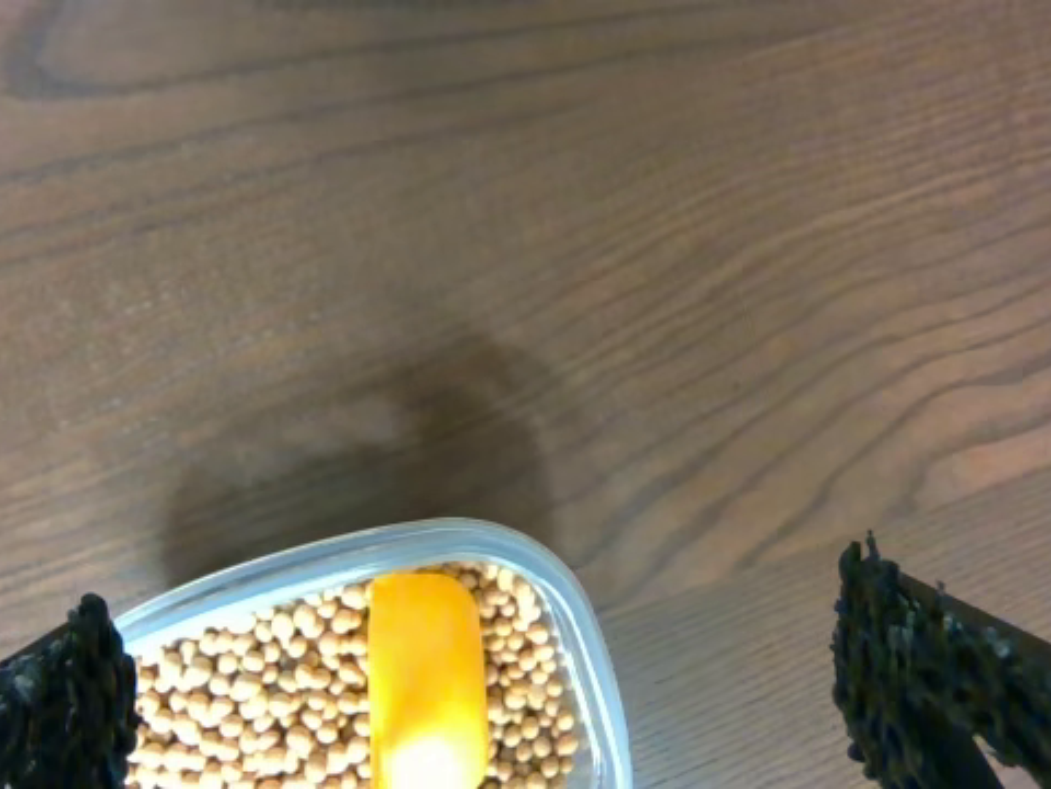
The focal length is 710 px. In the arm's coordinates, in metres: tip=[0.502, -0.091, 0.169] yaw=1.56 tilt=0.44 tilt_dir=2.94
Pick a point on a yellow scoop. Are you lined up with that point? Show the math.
Yellow scoop: pixel (425, 621)
Going straight down, the gripper lands at: (423, 512)
Error right in the picture ≈ 0.000 m
Error up in the picture ≈ -0.026 m
Picture right, in the arm's axes = (cos(yaw), sin(yaw)) = (cos(1.56), sin(1.56)) = (0.011, 1.000)
Picture up, in the arm's axes = (-sin(yaw), cos(yaw)) = (-1.000, 0.011)
Move = error right * picture right + error up * picture up = 0.000 * (0.011, 1.000) + (-0.026) * (-1.000, 0.011) = (0.026, 0.000) m
Target = tip + move = (0.502, -0.091) + (0.026, 0.000) = (0.528, -0.091) m
Distance to move = sqrt(0.026^2 + 0.000^2) = 0.026 m
Lined up (within 0.02 m)? 0.026 >= 0.02, so no
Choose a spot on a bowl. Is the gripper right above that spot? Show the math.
Bowl: pixel (274, 579)
Going straight down, the gripper lands at: (423, 512)
Error right in the picture ≈ -0.042 m
Error up in the picture ≈ -0.017 m
Picture right, in the arm's axes = (cos(yaw), sin(yaw)) = (cos(1.56), sin(1.56)) = (0.011, 1.000)
Picture up, in the arm's axes = (-sin(yaw), cos(yaw)) = (-1.000, 0.011)
Move = error right * picture right + error up * picture up = -0.042 * (0.011, 1.000) + (-0.017) * (-1.000, 0.011) = (0.017, -0.042) m
Target = tip + move = (0.502, -0.091) + (0.017, -0.042) = (0.519, -0.133) m
Distance to move = sqrt(0.017^2 + (-0.042)^2) = 0.045 m
Lined up (within 0.02 m)? 0.045 >= 0.02, so no
